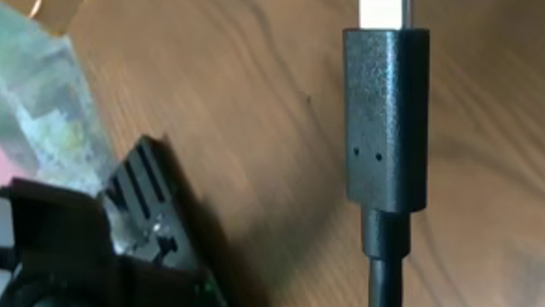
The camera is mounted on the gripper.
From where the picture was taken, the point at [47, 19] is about 88.6 cm away.
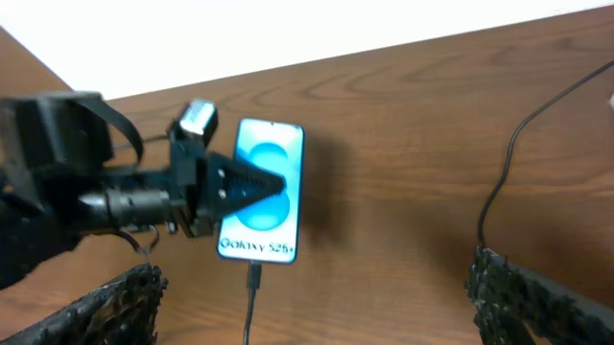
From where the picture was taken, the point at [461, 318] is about 31.5 cm away.
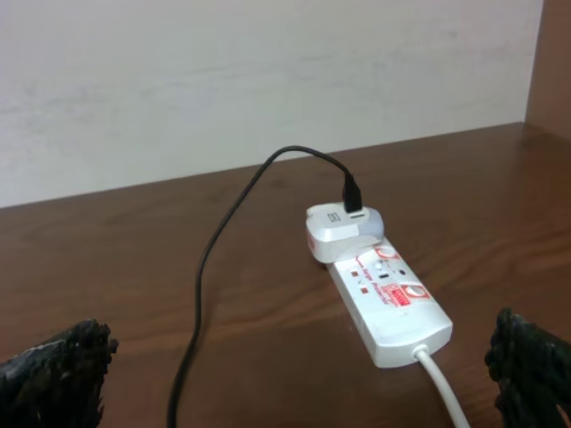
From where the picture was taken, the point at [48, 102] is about 52.2 cm away.
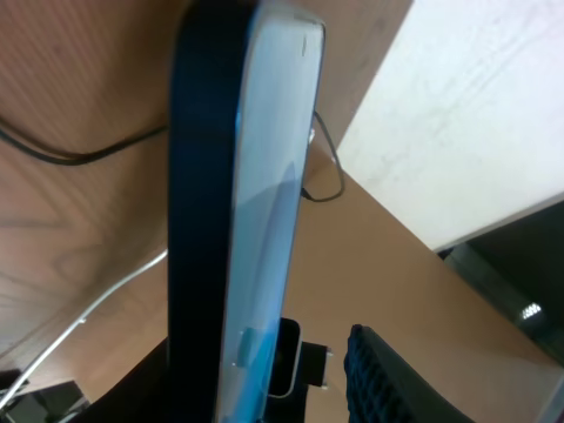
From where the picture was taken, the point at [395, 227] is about 100.5 cm away.
